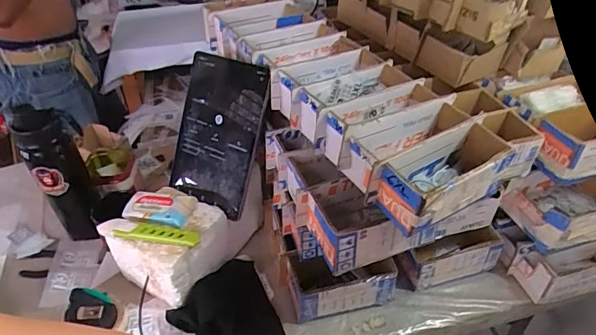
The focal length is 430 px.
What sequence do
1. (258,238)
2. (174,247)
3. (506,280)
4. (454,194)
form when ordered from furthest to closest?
(258,238), (506,280), (174,247), (454,194)

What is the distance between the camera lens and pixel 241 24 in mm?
799

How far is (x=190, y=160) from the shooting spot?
0.768 meters

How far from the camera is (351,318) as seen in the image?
2.190 ft

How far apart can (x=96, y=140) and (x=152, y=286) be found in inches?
18.87

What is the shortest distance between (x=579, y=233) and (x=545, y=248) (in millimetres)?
52

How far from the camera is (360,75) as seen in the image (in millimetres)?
649

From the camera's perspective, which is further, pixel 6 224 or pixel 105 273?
pixel 6 224

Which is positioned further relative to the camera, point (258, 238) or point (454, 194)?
point (258, 238)

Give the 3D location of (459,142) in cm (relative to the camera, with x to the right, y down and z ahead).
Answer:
(20.8, -3.2, 54.7)

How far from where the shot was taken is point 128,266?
0.678 meters

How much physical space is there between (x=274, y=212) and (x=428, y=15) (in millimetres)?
431

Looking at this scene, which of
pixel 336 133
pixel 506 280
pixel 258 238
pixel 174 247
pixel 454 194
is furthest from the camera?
pixel 258 238

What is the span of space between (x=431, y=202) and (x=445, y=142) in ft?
0.363

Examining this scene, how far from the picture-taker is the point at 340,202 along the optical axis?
0.604m

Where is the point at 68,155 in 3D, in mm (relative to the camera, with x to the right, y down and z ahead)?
(-395, -20, 733)

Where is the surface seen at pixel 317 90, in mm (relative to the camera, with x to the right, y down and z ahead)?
(28, -112, 618)

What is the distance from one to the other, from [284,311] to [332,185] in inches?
10.05

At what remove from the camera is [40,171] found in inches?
26.86

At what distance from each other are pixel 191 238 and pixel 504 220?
1.685ft

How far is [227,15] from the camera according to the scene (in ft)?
2.660

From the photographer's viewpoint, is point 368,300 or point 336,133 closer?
point 336,133

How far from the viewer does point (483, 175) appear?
48.8cm
